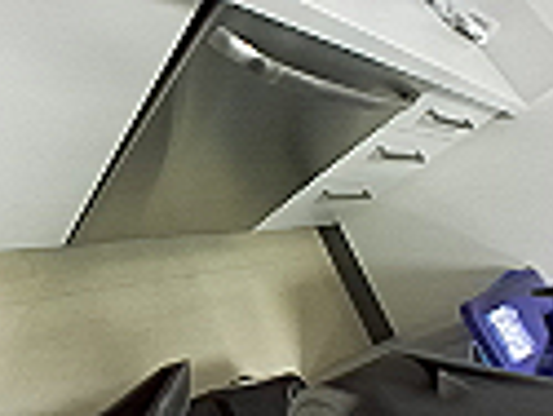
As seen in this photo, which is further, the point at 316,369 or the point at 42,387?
the point at 316,369

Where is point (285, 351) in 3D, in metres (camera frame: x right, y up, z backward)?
(0.027, -0.479, -1.341)

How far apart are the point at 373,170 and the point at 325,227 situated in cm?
50.9

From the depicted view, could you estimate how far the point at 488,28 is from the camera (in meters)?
1.284

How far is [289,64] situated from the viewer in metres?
0.652

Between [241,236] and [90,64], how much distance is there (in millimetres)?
1010

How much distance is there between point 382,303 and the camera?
1608mm

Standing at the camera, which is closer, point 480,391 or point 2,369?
point 480,391

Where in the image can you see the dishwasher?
(227,143)

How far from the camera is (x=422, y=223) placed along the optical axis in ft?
4.851

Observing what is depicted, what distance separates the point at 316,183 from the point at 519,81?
2.195 ft

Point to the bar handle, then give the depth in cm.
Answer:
(298, 77), 64.1 cm

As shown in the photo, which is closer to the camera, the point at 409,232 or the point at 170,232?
the point at 170,232

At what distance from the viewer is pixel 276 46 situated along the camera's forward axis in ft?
1.990

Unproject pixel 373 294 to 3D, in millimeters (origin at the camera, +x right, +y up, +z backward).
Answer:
(383, -344, -1634)

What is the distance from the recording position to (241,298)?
4.389ft

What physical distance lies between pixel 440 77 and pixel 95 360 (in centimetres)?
103.7

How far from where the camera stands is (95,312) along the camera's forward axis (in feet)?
3.319

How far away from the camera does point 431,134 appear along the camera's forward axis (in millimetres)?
1226
